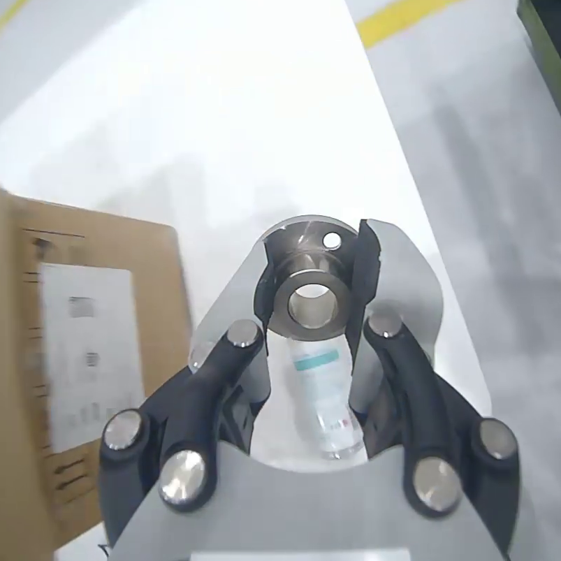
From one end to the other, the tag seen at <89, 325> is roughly 0.127 meters.
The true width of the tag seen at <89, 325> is 0.071 meters.
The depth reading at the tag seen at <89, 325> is 0.253 meters.
